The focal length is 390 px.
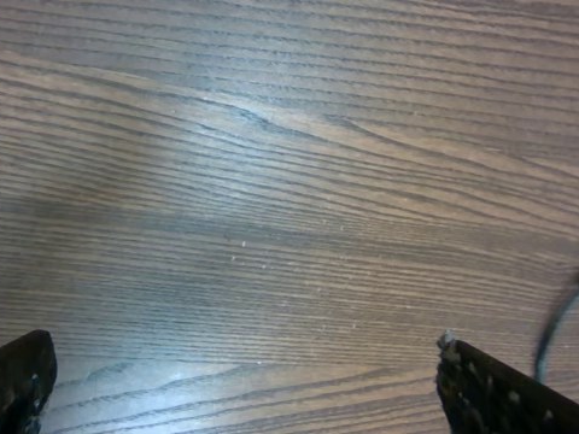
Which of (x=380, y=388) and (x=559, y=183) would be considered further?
(x=559, y=183)

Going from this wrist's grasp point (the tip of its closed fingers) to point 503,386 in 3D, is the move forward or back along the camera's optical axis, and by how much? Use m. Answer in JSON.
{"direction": "back", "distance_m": 0.017}

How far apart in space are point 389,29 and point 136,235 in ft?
0.655

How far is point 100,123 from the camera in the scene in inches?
8.08

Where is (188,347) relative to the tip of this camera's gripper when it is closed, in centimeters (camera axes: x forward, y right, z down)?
(14.6, -5.4, 4.8)

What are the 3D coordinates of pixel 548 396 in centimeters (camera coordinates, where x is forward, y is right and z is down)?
(7.1, 4.4, 3.1)

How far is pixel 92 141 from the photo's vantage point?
205mm

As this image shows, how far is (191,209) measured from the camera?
0.228 meters

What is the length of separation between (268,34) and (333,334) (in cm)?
19.6

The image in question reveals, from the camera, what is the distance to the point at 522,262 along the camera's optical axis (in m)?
0.313

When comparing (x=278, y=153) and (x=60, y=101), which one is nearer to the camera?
(x=60, y=101)

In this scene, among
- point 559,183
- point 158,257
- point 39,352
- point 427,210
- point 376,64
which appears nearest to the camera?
point 39,352

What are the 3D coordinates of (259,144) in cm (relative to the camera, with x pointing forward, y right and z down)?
(23.5, -1.8, -4.4)

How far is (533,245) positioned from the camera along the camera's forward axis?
314 millimetres

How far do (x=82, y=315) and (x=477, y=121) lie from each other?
11.21 inches

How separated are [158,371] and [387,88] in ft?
0.754

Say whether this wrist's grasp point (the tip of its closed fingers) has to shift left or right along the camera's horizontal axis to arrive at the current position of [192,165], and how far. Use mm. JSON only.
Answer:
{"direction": "left", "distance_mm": 47}

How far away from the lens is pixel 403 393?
11.73 inches

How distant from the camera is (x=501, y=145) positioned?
0.290 metres

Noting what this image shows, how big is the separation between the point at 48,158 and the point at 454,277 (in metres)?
0.277

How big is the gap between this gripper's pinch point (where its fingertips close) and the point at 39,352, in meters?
0.048

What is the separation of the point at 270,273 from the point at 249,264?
16 mm

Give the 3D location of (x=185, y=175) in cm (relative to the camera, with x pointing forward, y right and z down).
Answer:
(22.4, -6.1, -2.4)

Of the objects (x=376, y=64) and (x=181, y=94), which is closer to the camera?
(x=181, y=94)

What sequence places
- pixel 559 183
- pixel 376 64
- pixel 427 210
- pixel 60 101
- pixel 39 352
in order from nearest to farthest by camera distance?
pixel 39 352
pixel 60 101
pixel 376 64
pixel 427 210
pixel 559 183

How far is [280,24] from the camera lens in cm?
22.9

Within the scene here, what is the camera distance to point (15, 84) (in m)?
0.189
